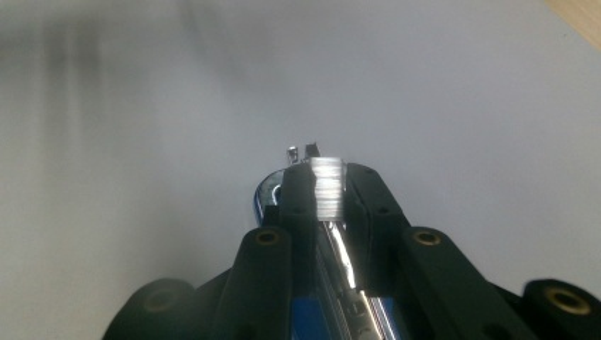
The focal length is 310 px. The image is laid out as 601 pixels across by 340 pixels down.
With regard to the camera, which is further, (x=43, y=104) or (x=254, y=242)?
(x=43, y=104)

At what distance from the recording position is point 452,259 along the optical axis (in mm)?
60

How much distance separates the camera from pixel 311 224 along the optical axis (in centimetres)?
7.6

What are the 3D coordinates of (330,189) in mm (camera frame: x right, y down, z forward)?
(10, 6, 96)

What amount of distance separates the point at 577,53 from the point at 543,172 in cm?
11.6

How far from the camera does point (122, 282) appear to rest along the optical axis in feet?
0.509

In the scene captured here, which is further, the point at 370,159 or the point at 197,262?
the point at 370,159

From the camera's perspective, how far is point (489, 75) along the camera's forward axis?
218mm

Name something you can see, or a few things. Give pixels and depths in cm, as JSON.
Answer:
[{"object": "shiny staple strip", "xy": [326, 186], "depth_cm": 9.6}]

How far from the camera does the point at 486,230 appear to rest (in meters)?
0.164

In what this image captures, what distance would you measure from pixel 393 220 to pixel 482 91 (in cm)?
18.5

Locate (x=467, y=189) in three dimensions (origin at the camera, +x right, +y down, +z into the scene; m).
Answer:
(0.096, 0.011, 0.176)

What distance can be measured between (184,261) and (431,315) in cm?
13.7

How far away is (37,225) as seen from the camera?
6.71 inches

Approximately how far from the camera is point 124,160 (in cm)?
19.0

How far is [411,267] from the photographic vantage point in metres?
0.062

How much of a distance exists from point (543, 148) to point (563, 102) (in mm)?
44

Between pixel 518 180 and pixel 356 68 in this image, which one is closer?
pixel 518 180
